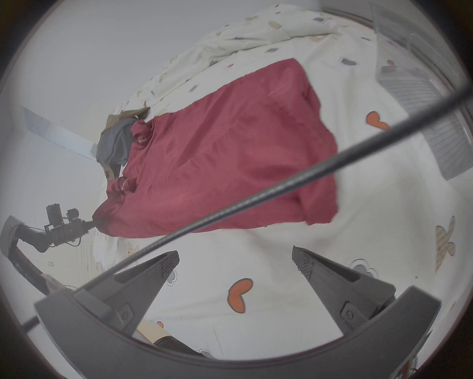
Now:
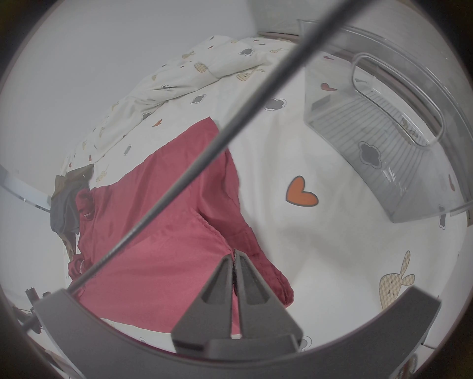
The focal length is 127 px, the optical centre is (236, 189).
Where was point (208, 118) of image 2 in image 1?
[291, 58]
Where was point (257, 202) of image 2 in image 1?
[340, 120]
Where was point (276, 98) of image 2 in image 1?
[349, 59]
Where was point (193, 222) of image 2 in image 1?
[280, 123]
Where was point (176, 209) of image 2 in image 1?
[258, 117]
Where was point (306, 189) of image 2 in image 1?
[381, 120]
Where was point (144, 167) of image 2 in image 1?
[218, 94]
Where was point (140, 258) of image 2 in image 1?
[203, 162]
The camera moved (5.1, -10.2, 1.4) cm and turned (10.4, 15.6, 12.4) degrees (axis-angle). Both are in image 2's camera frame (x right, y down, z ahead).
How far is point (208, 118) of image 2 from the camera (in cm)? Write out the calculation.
Same point in image 1: (291, 58)
Lens distortion: too large to triangulate
Depth ~ 22.1 cm
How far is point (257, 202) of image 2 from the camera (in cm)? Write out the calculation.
Same point in image 1: (340, 120)
Lens distortion: too large to triangulate
Depth ~ 15.5 cm
